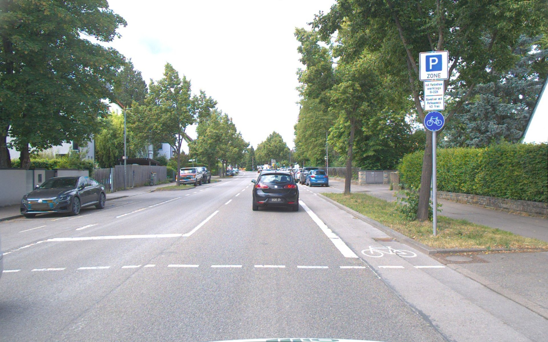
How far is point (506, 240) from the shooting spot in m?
8.89

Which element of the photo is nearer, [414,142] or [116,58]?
[116,58]

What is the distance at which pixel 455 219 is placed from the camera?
13.3 m

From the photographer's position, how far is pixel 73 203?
1685 centimetres

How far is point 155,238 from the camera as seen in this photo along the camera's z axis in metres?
10.3

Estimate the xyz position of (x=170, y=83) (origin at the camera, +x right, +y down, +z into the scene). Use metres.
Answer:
(-9.25, -6.93, 39.59)

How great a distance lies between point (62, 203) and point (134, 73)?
6176 centimetres

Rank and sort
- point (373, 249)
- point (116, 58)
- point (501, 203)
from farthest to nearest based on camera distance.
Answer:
1. point (116, 58)
2. point (501, 203)
3. point (373, 249)

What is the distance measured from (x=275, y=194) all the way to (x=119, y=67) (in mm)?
13645

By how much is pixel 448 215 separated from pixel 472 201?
3982mm

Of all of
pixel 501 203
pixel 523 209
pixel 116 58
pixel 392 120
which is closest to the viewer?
pixel 523 209

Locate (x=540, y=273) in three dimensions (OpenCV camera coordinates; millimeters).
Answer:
(3748, 1445, 6603)

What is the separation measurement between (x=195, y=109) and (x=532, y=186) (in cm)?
3152

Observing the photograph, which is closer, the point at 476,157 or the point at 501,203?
the point at 501,203

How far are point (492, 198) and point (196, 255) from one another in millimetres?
12031

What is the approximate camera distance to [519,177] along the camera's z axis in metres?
14.4

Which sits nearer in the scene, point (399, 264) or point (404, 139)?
point (399, 264)

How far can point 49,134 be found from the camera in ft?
66.1

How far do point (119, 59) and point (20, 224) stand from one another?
18.5 m

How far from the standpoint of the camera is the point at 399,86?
1545 cm

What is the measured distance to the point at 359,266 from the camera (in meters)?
7.40

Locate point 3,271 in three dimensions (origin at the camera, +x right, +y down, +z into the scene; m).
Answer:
(-3.02, 1.09, 5.06)

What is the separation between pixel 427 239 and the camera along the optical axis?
9.59 m
